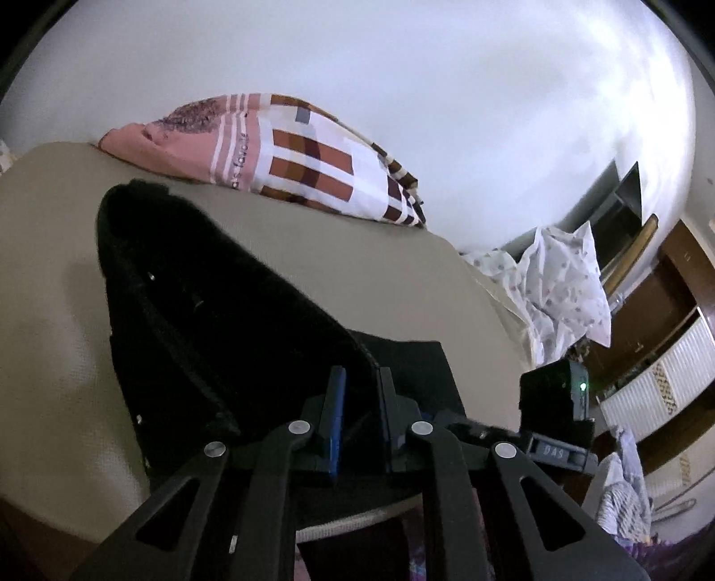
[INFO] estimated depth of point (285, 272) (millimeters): 366
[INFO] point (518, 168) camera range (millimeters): 756
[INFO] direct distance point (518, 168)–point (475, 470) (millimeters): 1010
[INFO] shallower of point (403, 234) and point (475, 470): point (475, 470)
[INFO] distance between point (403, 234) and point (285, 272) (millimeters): 380
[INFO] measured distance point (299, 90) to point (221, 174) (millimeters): 288
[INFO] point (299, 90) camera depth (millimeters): 458
